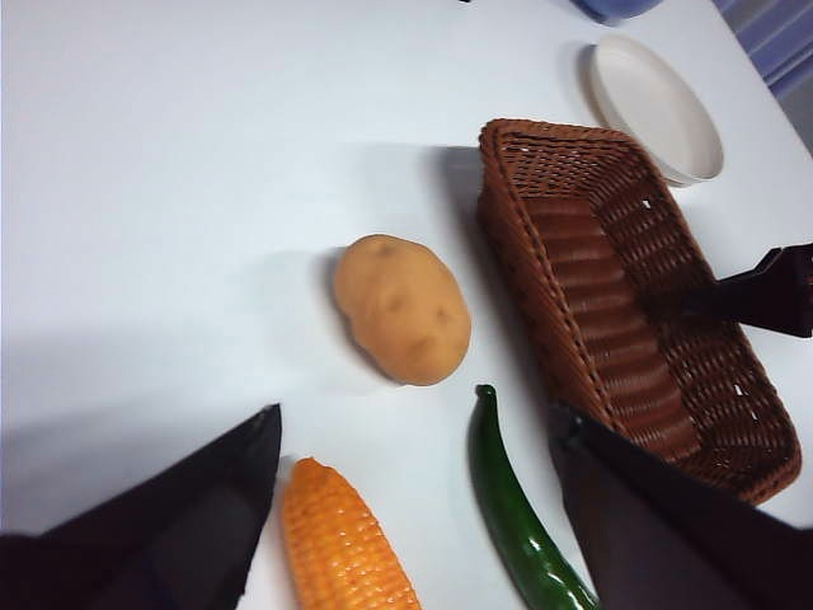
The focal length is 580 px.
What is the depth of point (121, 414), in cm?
26.9
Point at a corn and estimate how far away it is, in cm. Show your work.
Pixel: (343, 542)
Edges: (288, 569), (380, 525)
Apparent span = √((380 − 288)² + (569 − 525)²) = 102 px
Physical span ≈ 4.3 cm
Distance = focal length × physical span / apparent span = 580 × 4.3 / 102 = 24.5 cm
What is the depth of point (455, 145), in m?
0.48
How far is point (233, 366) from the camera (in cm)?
30.5
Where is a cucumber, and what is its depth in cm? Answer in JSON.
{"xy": [515, 510], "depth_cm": 31.8}
